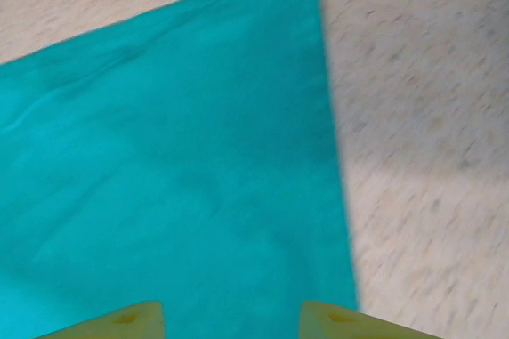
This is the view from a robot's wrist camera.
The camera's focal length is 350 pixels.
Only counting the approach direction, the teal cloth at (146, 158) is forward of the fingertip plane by 146 mm.
